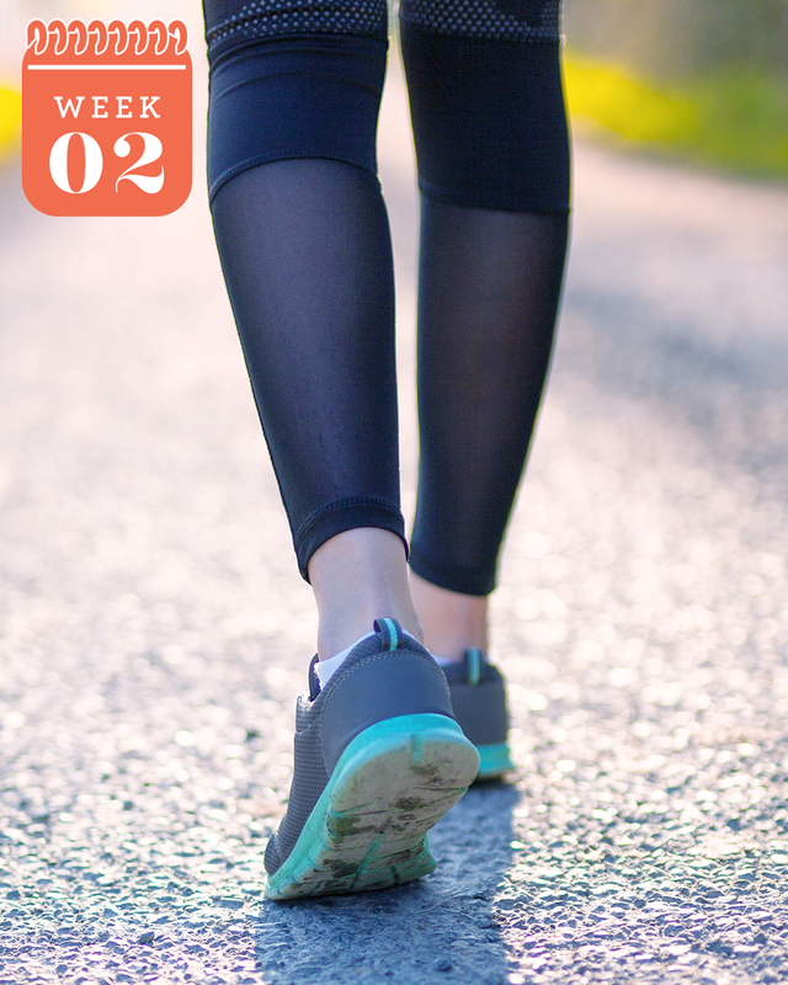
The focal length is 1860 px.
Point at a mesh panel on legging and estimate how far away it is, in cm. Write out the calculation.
Pixel: (319, 336)
Opposite edges: (293, 163), (345, 528)
Size in pixels = sqrt((345 - 293)**2 + (528 - 163)**2) = 369 px
True size ~ 22.3 cm
Distance from the camera = focal length * true size / size in pixels = 1860 * 22.3 / 369 = 112.4 cm
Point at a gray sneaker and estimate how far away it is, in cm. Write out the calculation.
Pixel: (368, 772)
Opposite edges: (324, 893), (415, 642)
Size in pixels = sqrt((415 - 324)**2 + (893 - 642)**2) = 267 px
True size ~ 15.4 cm
Distance from the camera = focal length * true size / size in pixels = 1860 * 15.4 / 267 = 107.3 cm
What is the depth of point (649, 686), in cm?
161.1
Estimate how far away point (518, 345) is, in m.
1.31
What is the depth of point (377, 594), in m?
1.09
